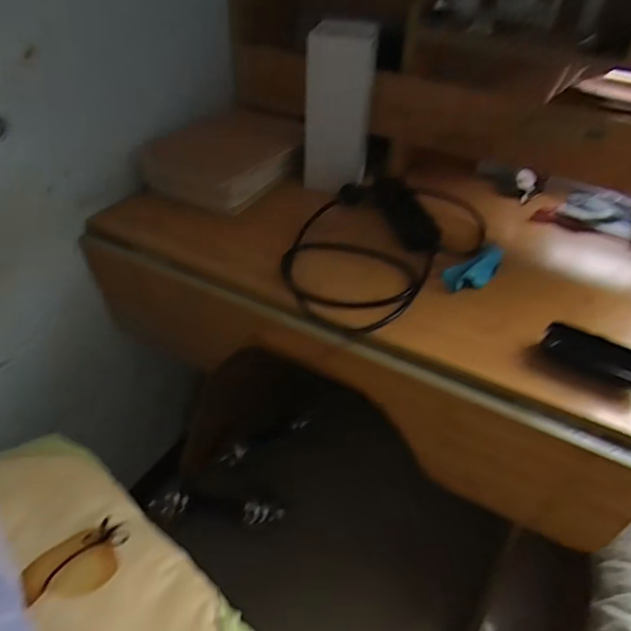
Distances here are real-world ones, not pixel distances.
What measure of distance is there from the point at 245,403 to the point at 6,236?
29.68 inches

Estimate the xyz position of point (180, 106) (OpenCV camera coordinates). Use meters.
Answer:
(-0.216, -0.334, 0.826)

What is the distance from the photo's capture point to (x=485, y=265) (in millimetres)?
689

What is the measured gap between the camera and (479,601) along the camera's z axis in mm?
1025

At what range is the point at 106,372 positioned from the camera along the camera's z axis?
881 millimetres

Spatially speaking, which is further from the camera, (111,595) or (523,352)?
(523,352)

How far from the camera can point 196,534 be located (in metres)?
1.15

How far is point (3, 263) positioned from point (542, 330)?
672 millimetres

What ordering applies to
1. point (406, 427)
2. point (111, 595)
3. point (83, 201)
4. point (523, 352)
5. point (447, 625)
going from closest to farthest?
point (111, 595) → point (523, 352) → point (406, 427) → point (83, 201) → point (447, 625)

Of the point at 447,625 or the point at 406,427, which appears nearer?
the point at 406,427

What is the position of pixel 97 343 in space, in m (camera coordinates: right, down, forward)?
(-0.358, 0.046, 0.850)

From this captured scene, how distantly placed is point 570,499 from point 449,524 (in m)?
0.55

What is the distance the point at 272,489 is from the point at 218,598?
0.87 meters

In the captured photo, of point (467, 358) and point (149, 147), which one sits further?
point (149, 147)

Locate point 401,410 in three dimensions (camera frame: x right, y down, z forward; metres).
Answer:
(0.108, 0.119, 0.649)

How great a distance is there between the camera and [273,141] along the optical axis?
863 millimetres

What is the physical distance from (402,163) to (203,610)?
2.431ft

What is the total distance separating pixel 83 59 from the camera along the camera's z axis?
0.69m

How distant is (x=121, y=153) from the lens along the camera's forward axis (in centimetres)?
78.7

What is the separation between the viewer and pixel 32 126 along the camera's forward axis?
659 mm

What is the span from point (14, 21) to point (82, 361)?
47.2 cm

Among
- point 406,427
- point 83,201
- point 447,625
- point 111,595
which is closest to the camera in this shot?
point 111,595

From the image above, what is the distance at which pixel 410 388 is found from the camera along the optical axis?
0.61m
